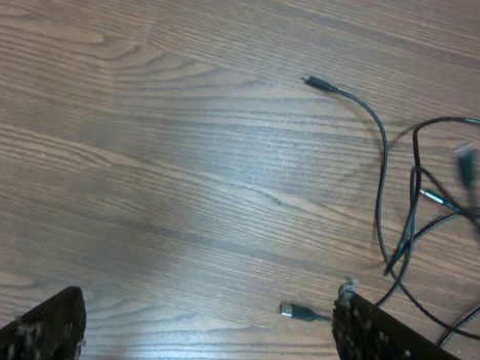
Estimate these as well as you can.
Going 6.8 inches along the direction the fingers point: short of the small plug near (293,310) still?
yes
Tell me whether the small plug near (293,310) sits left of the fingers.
no
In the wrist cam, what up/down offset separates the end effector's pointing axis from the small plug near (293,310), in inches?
down by 9.5 inches
